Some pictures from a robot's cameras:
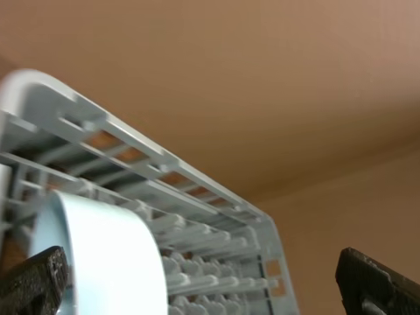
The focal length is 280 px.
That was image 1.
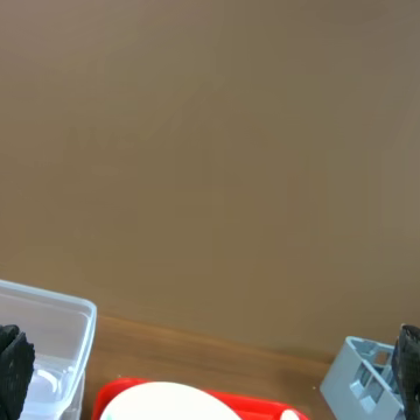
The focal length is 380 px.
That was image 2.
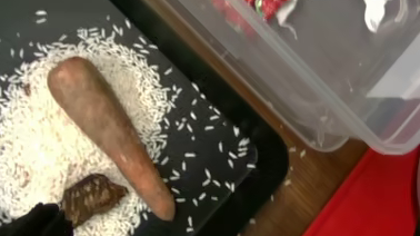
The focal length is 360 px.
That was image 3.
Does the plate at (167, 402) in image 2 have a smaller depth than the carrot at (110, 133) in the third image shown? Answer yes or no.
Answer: no
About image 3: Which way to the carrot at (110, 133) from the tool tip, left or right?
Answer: left
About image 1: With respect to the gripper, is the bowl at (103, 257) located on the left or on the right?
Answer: left
